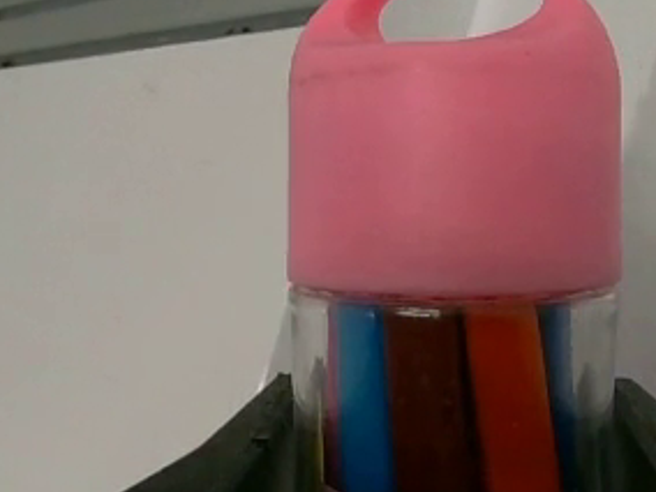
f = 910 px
Query: Looking at this photo, what's the depth of the spot at pixel (174, 77)? Tell me briefly.
Result: 358mm.
Query: Could you estimate how far the spot at pixel (95, 118) is from the camera? Answer in a sentence.
Result: I'd say 391mm.
Query: What distance is there between the spot at pixel (172, 58) and the spot at pixel (527, 361)? Answer in a sentence.
Result: It's about 283mm.
Query: From the camera's point of view, is the spot at pixel (172, 58) or the spot at pixel (527, 361) farther away? Answer in a sentence.
Result: That's the spot at pixel (172, 58).
